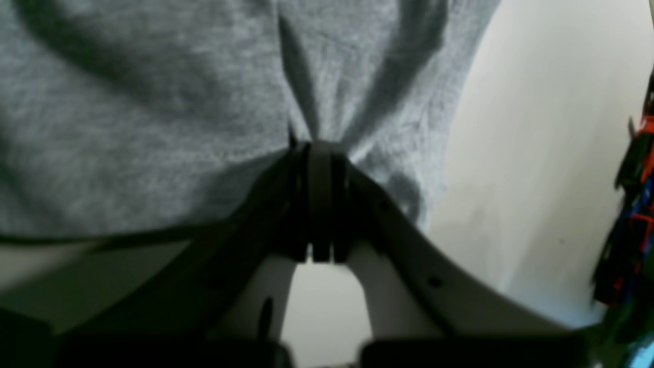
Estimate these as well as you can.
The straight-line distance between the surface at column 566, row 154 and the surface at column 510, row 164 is 4.0 in.
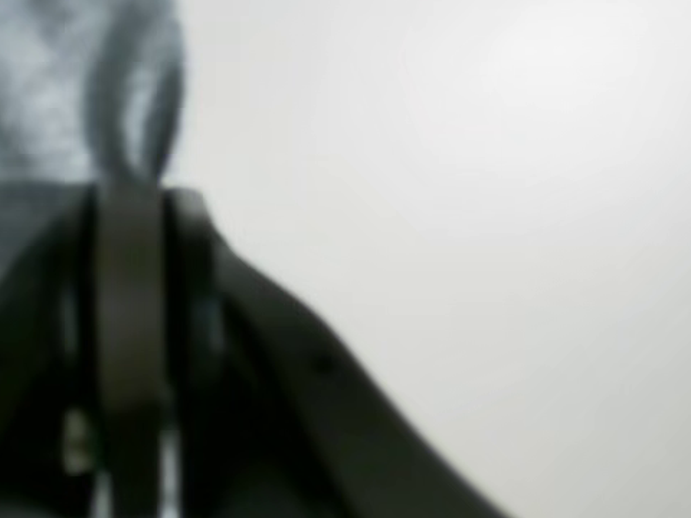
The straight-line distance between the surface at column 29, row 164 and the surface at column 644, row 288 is 4.8 in.
